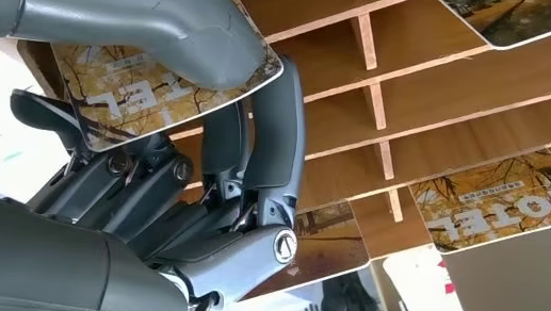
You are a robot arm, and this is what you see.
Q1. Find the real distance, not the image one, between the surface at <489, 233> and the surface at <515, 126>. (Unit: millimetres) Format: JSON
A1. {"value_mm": 48}

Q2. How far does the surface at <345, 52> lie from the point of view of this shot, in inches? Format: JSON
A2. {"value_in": 6.7}

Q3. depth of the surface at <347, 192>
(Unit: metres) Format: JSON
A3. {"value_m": 0.203}

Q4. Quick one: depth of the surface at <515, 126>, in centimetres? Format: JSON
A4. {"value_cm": 19.8}

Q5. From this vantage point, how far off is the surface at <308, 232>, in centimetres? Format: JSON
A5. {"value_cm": 22.1}

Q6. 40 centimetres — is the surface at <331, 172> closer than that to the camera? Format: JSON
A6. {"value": true}

